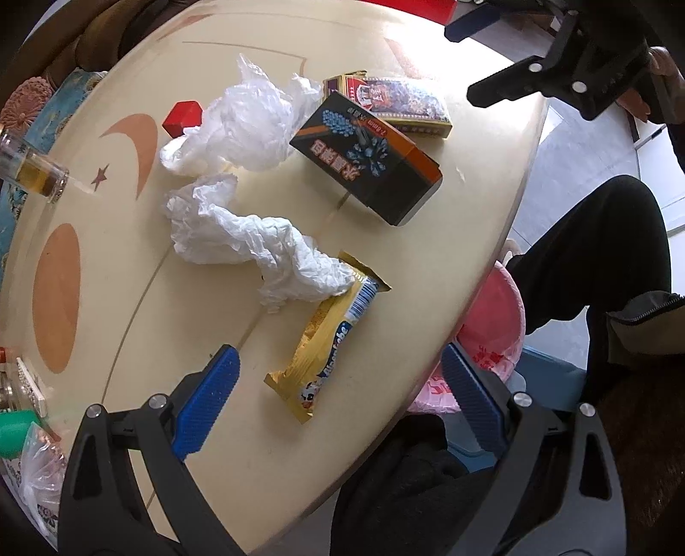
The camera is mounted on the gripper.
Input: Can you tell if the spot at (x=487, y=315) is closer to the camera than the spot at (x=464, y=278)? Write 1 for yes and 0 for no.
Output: 0
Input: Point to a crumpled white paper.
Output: (x=240, y=239)
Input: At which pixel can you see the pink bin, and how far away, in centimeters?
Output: (x=492, y=342), 41 centimetres
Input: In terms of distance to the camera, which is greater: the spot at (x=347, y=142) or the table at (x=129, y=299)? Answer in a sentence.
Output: The more distant is the table at (x=129, y=299).
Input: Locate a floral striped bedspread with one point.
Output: This image doesn't seem to have a floral striped bedspread in it.
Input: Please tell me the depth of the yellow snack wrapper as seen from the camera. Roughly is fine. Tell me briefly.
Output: Roughly 14 centimetres from the viewpoint.
